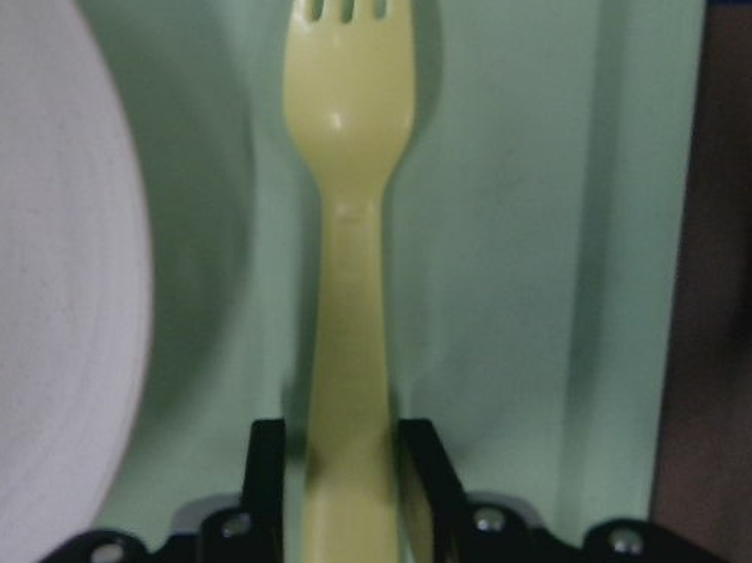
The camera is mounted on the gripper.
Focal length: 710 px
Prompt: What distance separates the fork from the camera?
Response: about 13.9 centimeters

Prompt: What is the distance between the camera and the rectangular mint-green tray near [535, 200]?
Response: about 14.5 centimeters

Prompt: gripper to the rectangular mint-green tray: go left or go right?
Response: right

